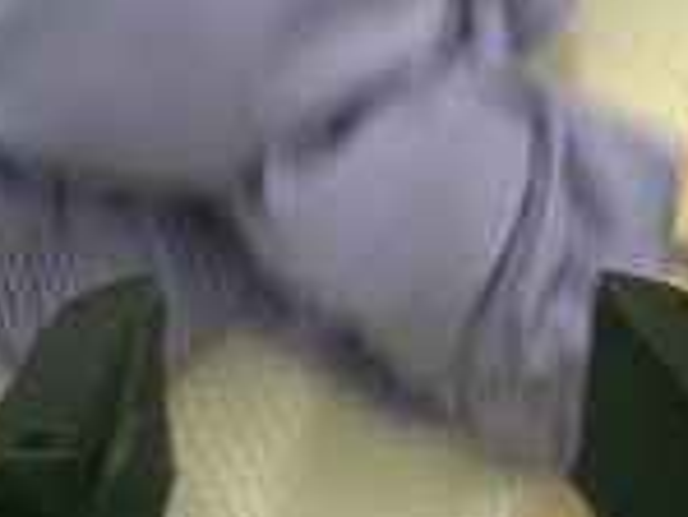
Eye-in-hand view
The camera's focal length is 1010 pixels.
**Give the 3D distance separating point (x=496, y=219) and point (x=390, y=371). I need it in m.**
0.044 meters

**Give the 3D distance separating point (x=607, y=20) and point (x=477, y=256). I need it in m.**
0.112 meters

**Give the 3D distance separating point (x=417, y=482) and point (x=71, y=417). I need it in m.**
0.110 meters

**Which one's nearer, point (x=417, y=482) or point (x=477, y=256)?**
I'd say point (x=477, y=256).

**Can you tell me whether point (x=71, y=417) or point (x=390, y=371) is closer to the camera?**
The closer one is point (x=71, y=417).

